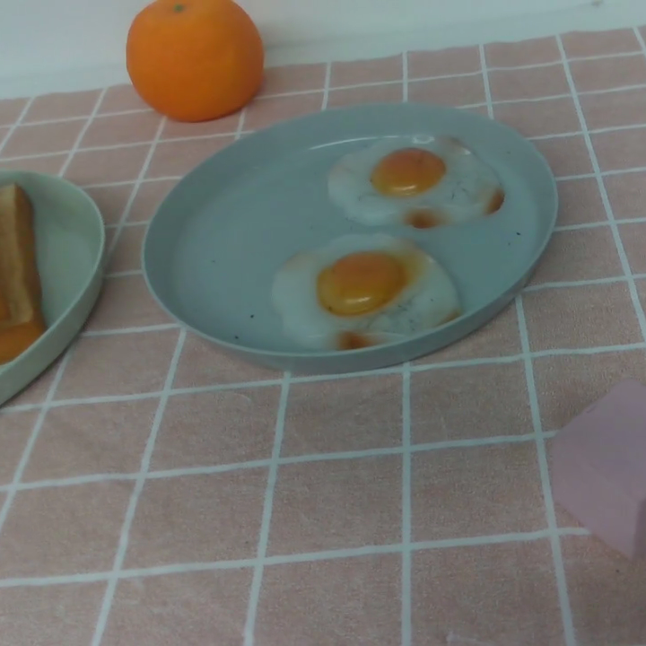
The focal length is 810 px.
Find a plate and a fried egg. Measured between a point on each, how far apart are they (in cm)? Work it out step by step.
Plate: at (246, 212), depth ≈ 40.1 cm
Fried egg: at (417, 182), depth ≈ 39.2 cm
Gap across the image ≈ 8.6 cm
Depth gap = 40.1 − 39.2 = 0.9 cm
Distance = √(gap across the image² + depth gap²) = √(8.6² + 0.9²) = 8.6 cm
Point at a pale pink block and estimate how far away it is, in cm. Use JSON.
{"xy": [632, 451], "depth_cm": 23.5}
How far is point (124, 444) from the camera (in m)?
0.305
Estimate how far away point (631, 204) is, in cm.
37.9
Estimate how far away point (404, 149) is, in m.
0.415
